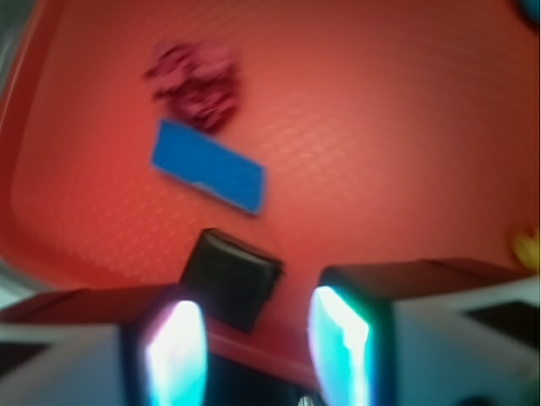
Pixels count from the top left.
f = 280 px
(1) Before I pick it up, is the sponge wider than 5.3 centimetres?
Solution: No
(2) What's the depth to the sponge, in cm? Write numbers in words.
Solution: Fourteen centimetres
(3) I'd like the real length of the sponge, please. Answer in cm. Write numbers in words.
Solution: Six centimetres
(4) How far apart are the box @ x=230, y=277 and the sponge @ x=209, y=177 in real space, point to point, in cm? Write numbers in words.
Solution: Five centimetres
